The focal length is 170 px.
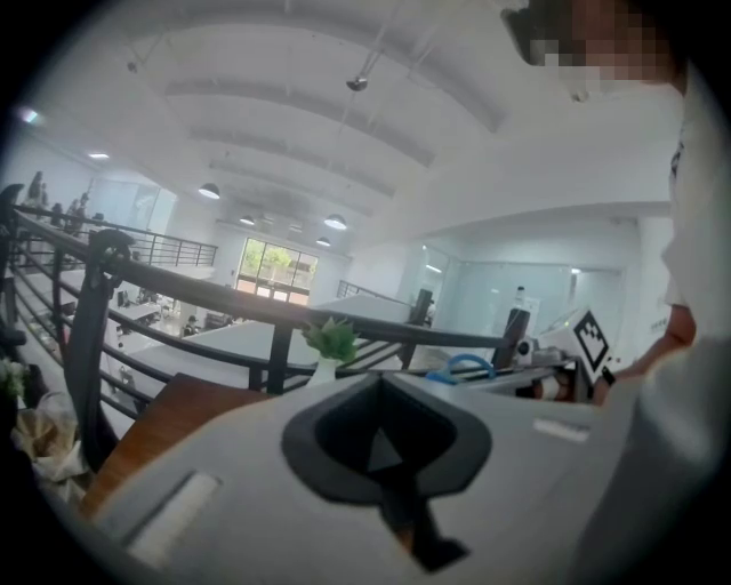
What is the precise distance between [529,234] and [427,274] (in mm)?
2397

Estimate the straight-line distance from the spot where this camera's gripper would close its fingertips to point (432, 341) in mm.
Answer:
739

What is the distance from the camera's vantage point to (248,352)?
1672 millimetres

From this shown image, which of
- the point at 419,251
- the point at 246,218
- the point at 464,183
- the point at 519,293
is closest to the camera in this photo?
the point at 519,293

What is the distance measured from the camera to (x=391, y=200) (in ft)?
14.277

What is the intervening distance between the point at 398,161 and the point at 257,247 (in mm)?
5483

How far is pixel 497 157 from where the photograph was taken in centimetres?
153.8

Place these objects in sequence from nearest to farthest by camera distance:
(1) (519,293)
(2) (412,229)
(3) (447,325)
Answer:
(1) (519,293), (2) (412,229), (3) (447,325)

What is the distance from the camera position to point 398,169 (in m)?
3.343

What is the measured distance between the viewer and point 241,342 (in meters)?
1.640

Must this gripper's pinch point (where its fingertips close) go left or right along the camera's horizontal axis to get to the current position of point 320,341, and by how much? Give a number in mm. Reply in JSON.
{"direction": "left", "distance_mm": 138}

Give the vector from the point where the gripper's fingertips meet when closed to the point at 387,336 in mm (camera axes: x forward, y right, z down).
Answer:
(564, 48, 130)

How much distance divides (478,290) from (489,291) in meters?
0.292

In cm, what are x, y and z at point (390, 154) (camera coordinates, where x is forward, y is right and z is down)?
(291.3, 32.3, -270.8)

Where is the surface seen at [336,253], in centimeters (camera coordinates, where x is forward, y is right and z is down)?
(612.3, -135.7, -137.0)

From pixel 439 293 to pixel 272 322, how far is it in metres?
4.161

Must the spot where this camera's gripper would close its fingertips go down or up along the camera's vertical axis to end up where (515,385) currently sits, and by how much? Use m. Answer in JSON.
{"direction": "down", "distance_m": 0.032}

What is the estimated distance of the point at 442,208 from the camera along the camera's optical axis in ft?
7.842

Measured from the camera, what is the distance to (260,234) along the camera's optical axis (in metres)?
5.437

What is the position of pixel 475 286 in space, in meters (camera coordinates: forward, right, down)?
(3.746, 2.409, -0.104)

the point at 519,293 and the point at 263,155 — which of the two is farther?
the point at 263,155

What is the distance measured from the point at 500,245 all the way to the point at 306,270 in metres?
5.886

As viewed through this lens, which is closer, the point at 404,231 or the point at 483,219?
the point at 483,219

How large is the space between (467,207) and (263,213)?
6388 mm

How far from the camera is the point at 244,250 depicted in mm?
5424

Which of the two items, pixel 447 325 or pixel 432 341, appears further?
pixel 447 325

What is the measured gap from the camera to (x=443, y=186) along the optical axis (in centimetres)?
245.5
